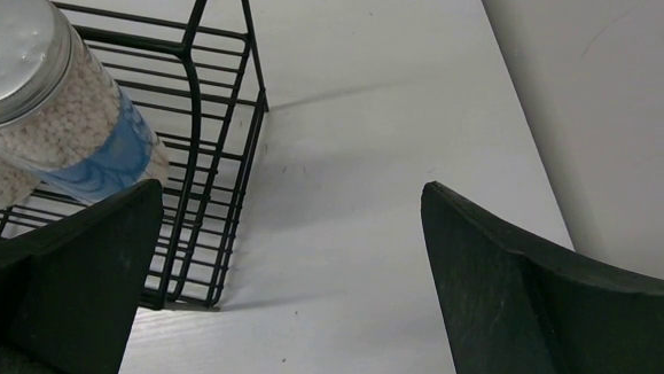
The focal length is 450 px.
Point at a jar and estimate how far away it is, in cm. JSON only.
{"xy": [17, 82], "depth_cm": 15.1}
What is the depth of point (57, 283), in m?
0.09
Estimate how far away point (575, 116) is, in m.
0.40
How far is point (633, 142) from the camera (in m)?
0.34
